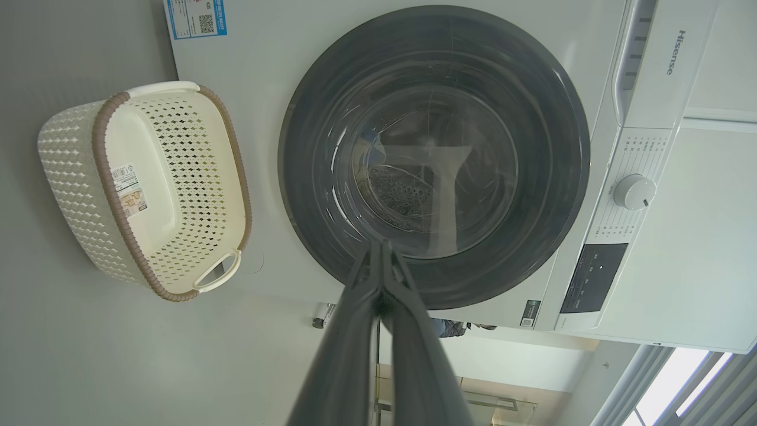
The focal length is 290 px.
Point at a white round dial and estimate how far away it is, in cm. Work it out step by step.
Pixel: (634, 191)
Edge pixels: (617, 183), (649, 200)
Apparent size = √((649 − 617)² + (200 − 183)²) = 36 px
Real size ≈ 5.1 cm
Depth = focal length × real size / apparent size = 290 × 5.1 / 36 = 41.1 cm
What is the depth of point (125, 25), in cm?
42.6
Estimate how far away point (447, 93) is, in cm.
42.8
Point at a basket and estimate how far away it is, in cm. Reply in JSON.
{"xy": [64, 154], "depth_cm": 28.2}
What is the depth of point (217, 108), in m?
0.429
